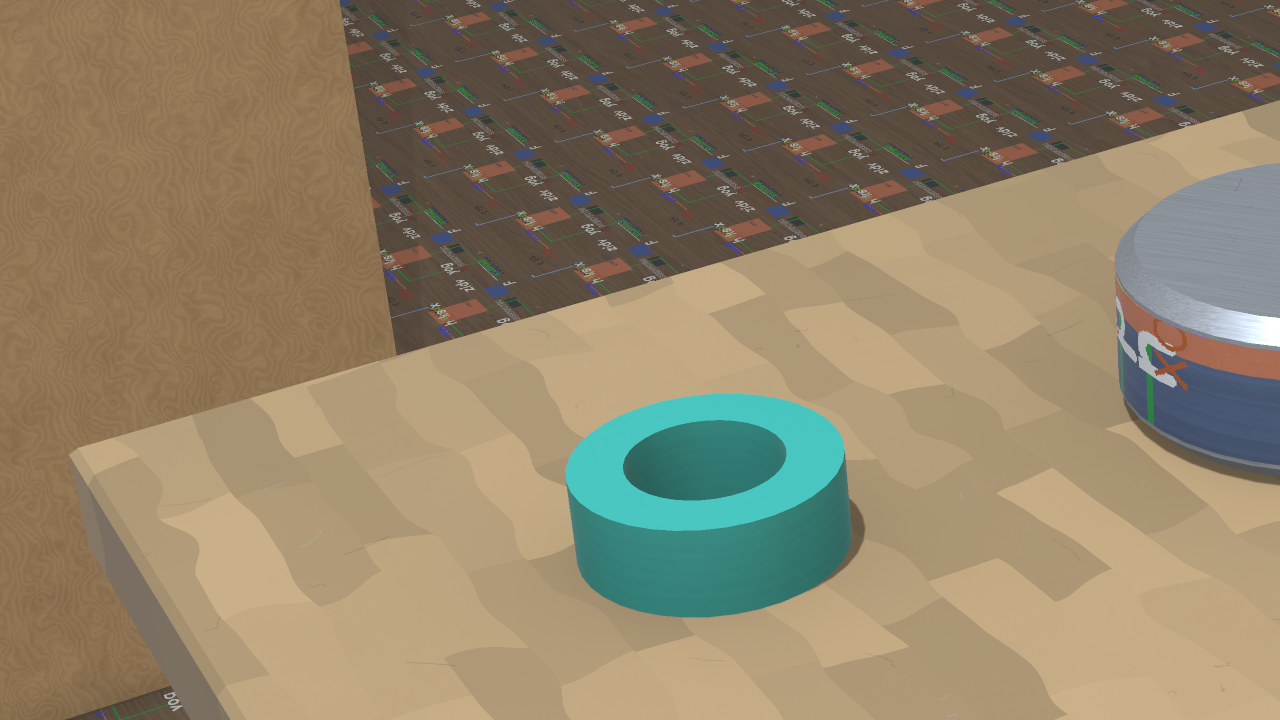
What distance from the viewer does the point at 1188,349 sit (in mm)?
566

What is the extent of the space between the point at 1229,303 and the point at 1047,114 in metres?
2.627

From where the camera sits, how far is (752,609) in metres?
0.547

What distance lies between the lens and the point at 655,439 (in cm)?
57.5

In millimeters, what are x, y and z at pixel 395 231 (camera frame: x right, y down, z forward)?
(-259, -136, 3061)

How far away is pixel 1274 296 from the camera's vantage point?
0.563 m

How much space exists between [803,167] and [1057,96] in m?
0.316

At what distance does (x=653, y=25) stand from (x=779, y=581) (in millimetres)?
3027

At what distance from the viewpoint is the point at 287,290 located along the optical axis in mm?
2207

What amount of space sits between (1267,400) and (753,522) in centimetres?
10.5

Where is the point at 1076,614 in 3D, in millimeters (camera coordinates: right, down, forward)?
(81, 47, 534)

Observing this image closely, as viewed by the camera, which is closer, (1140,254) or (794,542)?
(794,542)

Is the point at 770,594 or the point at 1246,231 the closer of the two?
the point at 770,594

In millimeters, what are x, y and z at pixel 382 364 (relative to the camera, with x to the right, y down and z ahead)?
(-59, 1, 658)

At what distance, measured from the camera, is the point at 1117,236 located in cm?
67.7

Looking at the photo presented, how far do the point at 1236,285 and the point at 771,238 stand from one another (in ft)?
7.798

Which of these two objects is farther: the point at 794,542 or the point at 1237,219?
the point at 1237,219

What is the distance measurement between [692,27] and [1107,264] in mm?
2880

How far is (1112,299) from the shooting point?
2.127ft

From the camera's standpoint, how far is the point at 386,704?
0.532 meters

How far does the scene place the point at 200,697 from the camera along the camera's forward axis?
56.2cm
